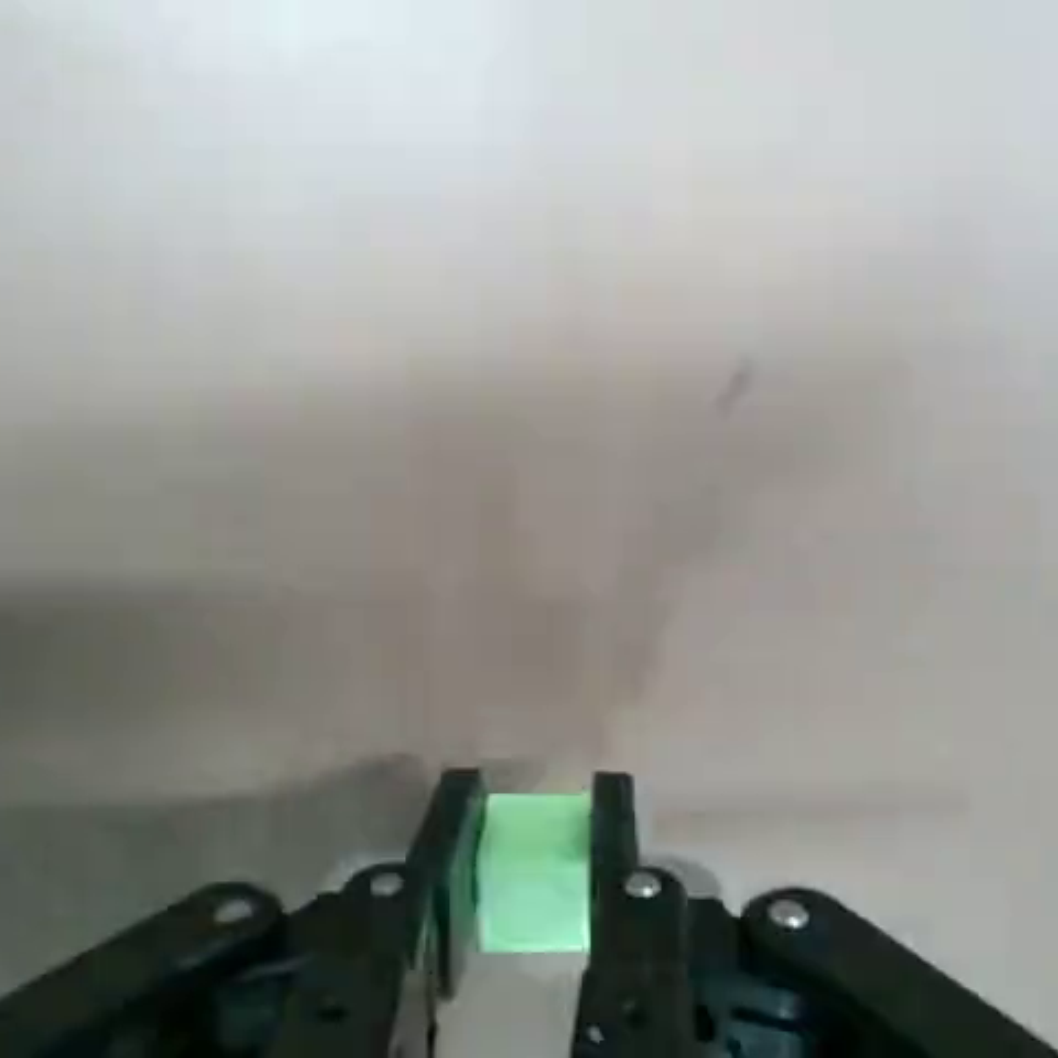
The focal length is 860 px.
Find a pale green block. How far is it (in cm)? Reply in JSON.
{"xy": [534, 847], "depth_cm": 13.6}
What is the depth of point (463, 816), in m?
0.132
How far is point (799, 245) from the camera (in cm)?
15.1
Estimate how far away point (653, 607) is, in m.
0.170
